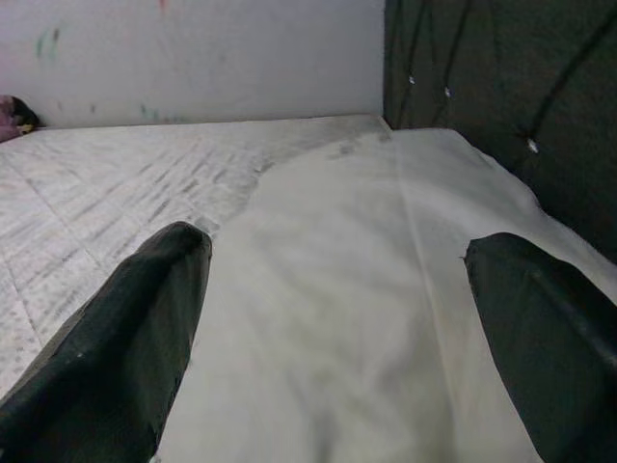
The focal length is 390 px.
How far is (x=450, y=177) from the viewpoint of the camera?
30.0 cm

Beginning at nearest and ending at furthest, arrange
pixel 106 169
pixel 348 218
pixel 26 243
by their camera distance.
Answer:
pixel 348 218 → pixel 26 243 → pixel 106 169

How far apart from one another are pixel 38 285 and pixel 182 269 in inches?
21.54

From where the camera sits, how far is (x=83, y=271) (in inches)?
21.23

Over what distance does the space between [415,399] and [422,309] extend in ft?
0.146

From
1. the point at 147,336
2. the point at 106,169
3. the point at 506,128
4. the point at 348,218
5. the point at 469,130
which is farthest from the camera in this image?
the point at 106,169

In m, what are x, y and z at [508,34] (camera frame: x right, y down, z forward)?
(0.210, -0.203, 0.410)

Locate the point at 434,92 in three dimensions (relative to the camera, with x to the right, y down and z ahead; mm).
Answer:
(221, -240, 689)

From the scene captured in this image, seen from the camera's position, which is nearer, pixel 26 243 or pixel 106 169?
pixel 26 243

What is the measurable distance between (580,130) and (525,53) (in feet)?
0.395

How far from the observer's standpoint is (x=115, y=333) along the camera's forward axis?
0.059m

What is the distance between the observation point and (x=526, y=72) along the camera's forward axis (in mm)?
374

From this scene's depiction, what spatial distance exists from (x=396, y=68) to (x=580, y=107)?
801 mm

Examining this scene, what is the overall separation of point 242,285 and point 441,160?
210 millimetres

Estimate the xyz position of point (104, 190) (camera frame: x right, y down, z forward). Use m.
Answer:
(-0.424, -0.079, 0.817)

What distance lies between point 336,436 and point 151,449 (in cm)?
9.9

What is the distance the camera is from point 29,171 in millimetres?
969

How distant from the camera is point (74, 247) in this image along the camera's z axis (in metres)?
0.603

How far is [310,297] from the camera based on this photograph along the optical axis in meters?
0.223

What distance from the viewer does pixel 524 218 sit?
0.806ft

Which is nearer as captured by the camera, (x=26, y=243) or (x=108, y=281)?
(x=108, y=281)

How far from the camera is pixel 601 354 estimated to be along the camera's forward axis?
0.061 meters

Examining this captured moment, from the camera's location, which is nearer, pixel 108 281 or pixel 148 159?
pixel 108 281
